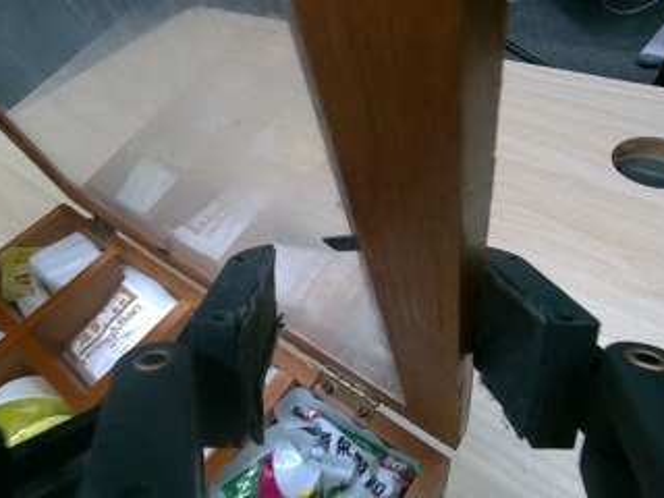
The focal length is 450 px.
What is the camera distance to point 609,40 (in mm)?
1448

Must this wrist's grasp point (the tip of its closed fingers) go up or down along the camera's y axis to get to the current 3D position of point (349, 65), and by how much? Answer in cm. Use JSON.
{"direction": "up", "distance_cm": 2.6}

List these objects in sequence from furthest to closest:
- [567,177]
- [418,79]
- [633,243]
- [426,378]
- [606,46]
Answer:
[606,46] → [567,177] → [633,243] → [426,378] → [418,79]

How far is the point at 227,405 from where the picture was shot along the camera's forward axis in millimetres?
74

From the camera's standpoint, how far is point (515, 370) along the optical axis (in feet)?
0.249

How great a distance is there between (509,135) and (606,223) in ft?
0.312

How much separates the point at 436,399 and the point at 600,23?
1847mm

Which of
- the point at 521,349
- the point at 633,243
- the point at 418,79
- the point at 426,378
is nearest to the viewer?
the point at 418,79

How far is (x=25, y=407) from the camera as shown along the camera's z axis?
188 mm

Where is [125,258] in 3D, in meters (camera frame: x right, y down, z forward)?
(-0.107, 0.005, 0.234)

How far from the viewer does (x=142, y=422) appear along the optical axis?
52mm

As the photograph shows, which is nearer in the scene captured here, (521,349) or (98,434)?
(98,434)

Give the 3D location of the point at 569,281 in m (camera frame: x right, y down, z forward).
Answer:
(0.128, 0.017, 0.242)

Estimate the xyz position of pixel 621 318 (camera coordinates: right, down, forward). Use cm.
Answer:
(14.5, 3.5, 22.4)

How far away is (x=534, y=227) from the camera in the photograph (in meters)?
0.268

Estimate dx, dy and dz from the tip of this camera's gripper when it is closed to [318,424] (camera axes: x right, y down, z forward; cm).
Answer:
(-1.4, 5.9, 5.7)

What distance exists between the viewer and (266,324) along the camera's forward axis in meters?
0.085

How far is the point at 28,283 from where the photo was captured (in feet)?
0.859

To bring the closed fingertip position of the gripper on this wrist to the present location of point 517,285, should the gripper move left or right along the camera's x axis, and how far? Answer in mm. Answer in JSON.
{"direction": "right", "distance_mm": 23}

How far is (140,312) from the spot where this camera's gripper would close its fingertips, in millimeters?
160

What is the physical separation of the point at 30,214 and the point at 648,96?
477 mm

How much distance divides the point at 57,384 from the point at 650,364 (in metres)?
0.212

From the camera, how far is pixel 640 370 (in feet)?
0.205

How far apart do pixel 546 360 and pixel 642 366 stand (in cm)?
1.2

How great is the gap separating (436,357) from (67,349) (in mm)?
211

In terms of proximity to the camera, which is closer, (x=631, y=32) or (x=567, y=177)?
(x=567, y=177)

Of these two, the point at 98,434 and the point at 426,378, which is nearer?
the point at 98,434
